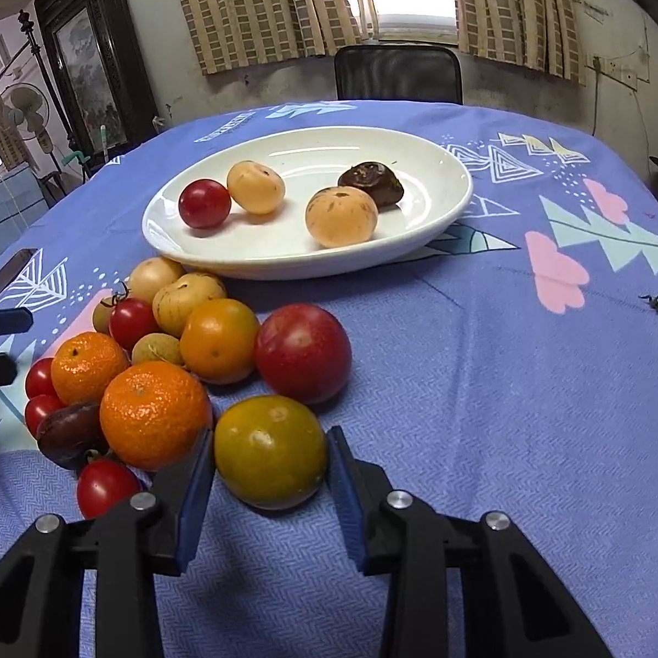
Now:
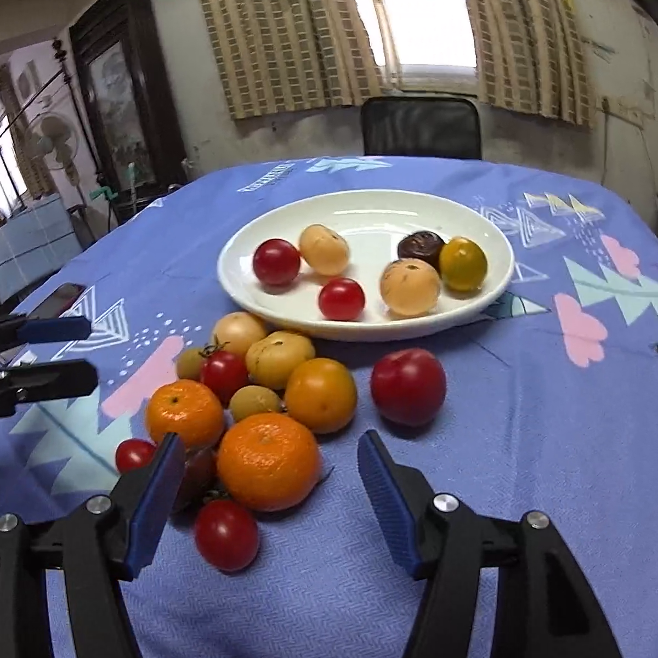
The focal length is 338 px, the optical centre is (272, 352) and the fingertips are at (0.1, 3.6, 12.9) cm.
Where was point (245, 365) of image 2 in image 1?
[152, 312]
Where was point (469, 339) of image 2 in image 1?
[414, 276]
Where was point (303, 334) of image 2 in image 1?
[214, 275]
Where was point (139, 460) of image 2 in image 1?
[44, 416]
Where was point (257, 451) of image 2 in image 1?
[128, 403]
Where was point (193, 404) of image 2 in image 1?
[92, 356]
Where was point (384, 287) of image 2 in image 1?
[309, 218]
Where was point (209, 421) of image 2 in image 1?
[107, 373]
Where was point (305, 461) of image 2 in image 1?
[183, 414]
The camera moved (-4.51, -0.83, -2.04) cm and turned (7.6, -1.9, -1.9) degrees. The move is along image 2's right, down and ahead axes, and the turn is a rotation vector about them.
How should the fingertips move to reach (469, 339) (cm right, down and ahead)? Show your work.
Match in image 1: (414, 276)
Lens distortion: too large to triangulate
Depth ≈ 20.0 cm
Right of the camera ≈ 13.2 cm
Down from the camera ≈ -0.8 cm
From the fingertips = (right, down, depth) − fingertips = (13.2, -0.8, 20.0) − (0.1, 3.6, 12.9) = (13.1, -4.4, 7.1) cm
Between the fingers? no
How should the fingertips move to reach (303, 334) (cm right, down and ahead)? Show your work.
Match in image 1: (214, 275)
Lens distortion: small
Without the rotation = (214, 275) rotated by (-7.6, 1.9, 1.9) degrees = (228, 320)
Disparity in x = 228 − 303 = -75 px
Pixels from centre = 228 − 272 = -44 px
Depth = (focal length × move right − pixels from centre × move ahead) / disparity = (338 × (-4.51) − (-44) × (-2.04)) / (-75) = (-1524.38 − 89.76) / (-75) = -1614.14 / (-75) = 21.5 cm
Right of the camera = (x − centre x) × depth / focal length = (303 − 272) × 21.5 / 338 = 2.0 cm
Down from the camera = (y − centre y) × depth / focal length = (334 − 352) × 21.5 / 338 = -1.1 cm
From the fingertips = (right, down, depth) − fingertips = (2.0, -1.1, 21.5) − (0.1, 3.6, 12.9) = (1.9, -4.7, 8.6) cm
Between the fingers? no
